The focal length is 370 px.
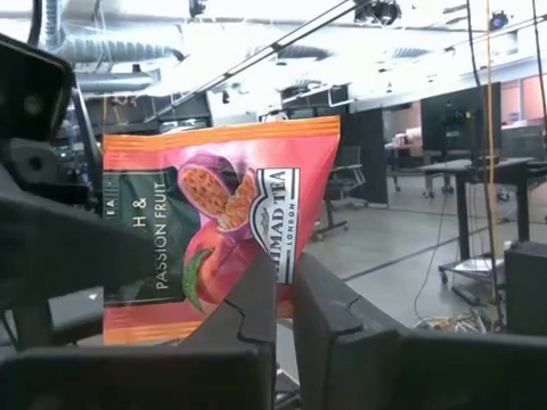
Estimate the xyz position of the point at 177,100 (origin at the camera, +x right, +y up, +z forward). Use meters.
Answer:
(-1.376, 1.480, 5.150)

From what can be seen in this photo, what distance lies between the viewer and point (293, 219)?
10.8 cm

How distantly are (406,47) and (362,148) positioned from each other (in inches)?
55.94

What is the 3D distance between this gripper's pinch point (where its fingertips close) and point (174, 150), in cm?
4.9

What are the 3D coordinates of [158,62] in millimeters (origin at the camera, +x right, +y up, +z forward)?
(-1482, 1844, 4646)

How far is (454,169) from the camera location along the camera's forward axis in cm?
290.4

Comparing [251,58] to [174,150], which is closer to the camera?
[174,150]

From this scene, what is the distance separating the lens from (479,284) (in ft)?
9.386

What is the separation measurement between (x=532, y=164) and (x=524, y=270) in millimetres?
1252

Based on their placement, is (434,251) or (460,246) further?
(434,251)

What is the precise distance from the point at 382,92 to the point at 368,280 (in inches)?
119.36

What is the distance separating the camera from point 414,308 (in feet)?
8.965

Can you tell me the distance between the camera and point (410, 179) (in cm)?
576.8

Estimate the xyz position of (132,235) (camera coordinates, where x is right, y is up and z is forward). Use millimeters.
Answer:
(-42, -9, 106)

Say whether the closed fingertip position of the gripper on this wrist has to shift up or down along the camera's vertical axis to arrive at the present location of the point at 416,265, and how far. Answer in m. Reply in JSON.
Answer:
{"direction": "down", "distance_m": 0.537}

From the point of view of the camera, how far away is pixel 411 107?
5148mm

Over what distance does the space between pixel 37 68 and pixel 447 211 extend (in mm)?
5236

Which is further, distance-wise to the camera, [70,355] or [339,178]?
[339,178]

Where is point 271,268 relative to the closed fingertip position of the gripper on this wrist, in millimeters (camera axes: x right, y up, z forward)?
(-1, 3, -17)

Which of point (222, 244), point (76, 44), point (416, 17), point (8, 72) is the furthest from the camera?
point (416, 17)

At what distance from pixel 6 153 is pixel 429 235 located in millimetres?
4443

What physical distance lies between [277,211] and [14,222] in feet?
0.258

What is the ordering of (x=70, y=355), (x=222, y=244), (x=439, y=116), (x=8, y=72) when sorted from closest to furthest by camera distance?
(x=70, y=355), (x=222, y=244), (x=8, y=72), (x=439, y=116)

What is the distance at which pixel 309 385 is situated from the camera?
0.074 meters

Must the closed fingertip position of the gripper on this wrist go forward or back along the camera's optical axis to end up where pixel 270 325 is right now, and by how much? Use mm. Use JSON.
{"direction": "back", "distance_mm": 45}

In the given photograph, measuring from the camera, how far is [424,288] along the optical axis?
9.860 ft

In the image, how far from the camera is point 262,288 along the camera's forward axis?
7.9cm
